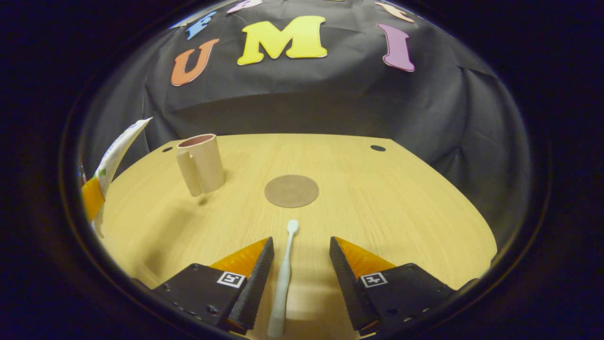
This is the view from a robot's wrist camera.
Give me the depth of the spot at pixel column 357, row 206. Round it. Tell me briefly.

23 centimeters from the camera.

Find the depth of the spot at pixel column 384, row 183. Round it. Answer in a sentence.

I'd say 29 centimeters.

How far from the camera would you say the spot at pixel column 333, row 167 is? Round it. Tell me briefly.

35 centimeters from the camera.

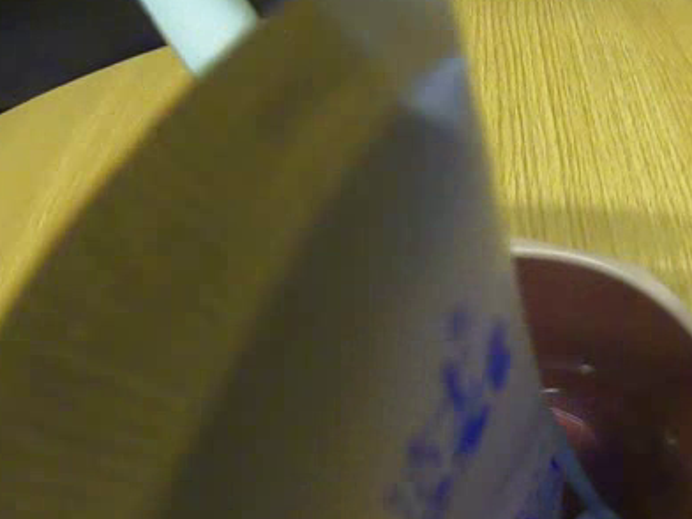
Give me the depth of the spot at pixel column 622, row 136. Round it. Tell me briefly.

28 centimeters from the camera.

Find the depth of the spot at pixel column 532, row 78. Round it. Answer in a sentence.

I'd say 33 centimeters.

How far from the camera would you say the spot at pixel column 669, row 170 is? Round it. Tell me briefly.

25 centimeters from the camera.

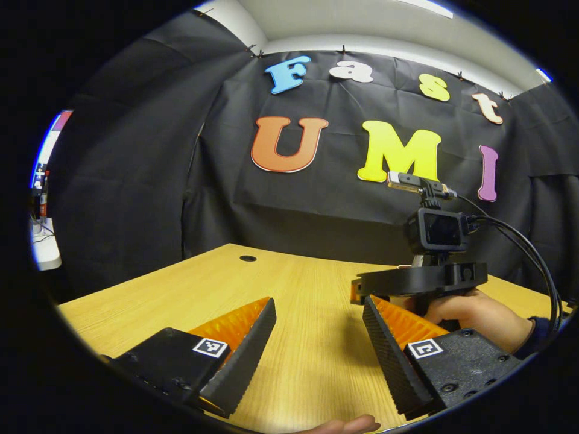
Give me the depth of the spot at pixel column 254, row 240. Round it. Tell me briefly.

74 centimeters from the camera.

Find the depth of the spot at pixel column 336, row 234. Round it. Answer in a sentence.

I'd say 68 centimeters.

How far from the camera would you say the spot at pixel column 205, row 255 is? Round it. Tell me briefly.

55 centimeters from the camera.

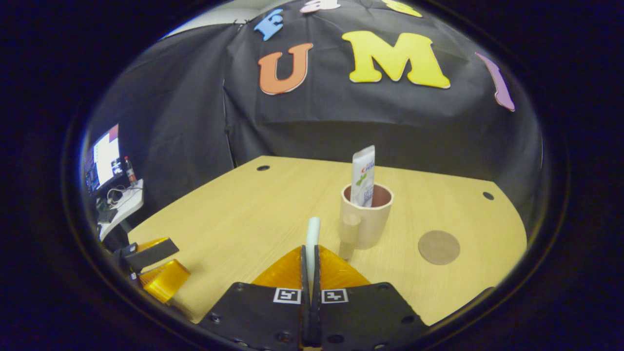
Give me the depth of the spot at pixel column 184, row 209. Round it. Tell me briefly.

35 centimeters from the camera.

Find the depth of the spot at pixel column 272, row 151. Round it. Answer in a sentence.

I'd say 76 centimeters.

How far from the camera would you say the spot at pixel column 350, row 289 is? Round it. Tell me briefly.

6 centimeters from the camera.

